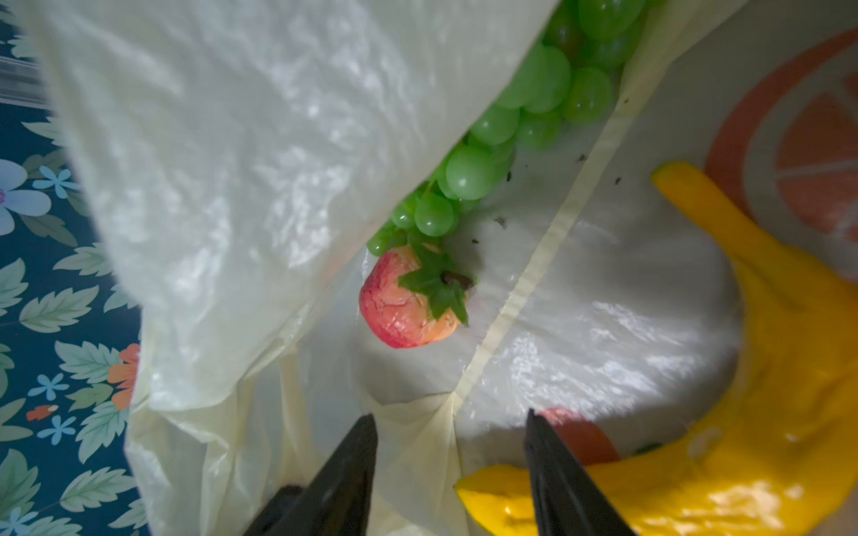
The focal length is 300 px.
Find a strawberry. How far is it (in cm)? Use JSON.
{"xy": [404, 307], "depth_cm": 13.3}
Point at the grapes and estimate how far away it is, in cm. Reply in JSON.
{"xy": [532, 87], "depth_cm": 9.3}
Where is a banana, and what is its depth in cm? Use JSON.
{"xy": [789, 372], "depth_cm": 8.0}
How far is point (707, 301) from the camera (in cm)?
10.6
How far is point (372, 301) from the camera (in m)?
0.141
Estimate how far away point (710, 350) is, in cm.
10.8
